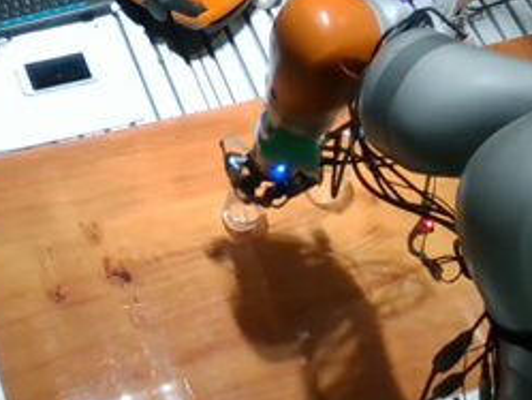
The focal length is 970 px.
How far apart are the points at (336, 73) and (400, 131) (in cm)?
17.0
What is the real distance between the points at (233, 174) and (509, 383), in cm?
58.3
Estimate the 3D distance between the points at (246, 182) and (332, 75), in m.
0.357
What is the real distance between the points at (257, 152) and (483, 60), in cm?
46.1
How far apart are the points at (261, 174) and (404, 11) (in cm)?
33.4
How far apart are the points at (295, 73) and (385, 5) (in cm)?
13.6
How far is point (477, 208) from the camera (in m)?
0.786
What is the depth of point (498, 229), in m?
0.773
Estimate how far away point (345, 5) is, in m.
1.058
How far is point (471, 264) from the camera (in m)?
0.827
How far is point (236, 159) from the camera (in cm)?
136.3
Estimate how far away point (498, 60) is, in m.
0.900
